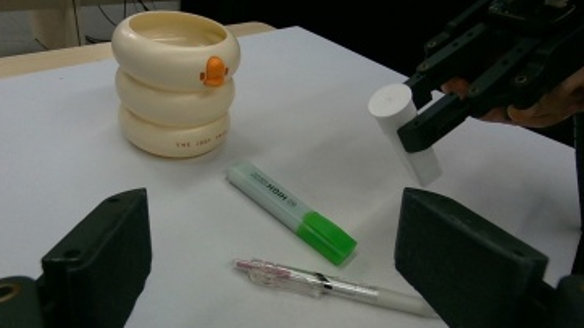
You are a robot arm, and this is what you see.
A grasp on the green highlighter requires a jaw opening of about 0.02 meters.
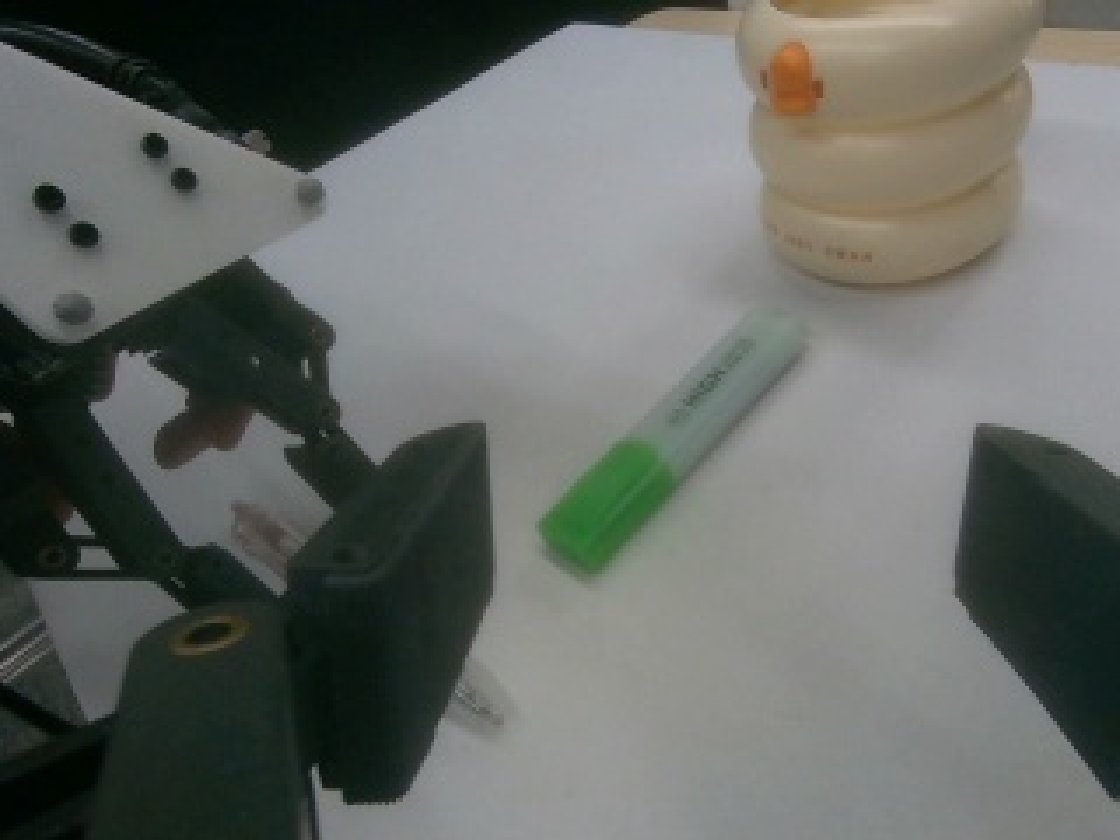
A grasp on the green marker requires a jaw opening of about 0.02 meters.
